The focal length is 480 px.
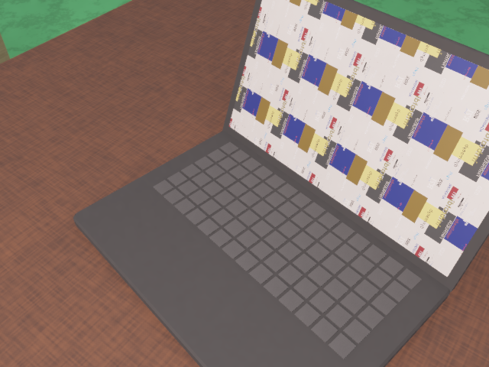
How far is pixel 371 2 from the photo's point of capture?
8.561ft

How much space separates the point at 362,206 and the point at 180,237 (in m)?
0.181

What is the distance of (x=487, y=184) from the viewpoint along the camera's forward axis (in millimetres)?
391

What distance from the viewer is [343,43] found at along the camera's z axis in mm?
455

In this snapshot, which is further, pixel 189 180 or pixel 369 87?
pixel 189 180

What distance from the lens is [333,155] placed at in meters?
0.489

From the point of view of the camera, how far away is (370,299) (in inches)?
16.76

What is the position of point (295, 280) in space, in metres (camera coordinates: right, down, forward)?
(0.046, 0.087, 0.439)

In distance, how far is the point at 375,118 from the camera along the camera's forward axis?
448 millimetres

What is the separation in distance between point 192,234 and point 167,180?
83mm

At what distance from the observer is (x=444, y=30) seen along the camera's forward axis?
93.86 inches

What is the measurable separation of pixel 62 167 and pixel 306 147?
283mm

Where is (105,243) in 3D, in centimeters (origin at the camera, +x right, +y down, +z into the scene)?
(-13.5, 5.8, 47.0)

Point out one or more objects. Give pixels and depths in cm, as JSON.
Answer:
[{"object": "laptop", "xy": [314, 195], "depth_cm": 51.6}]

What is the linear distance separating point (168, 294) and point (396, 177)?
0.233 metres

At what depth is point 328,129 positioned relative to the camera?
0.487 meters

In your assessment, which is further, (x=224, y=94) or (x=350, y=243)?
(x=224, y=94)

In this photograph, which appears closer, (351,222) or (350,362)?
(350,362)
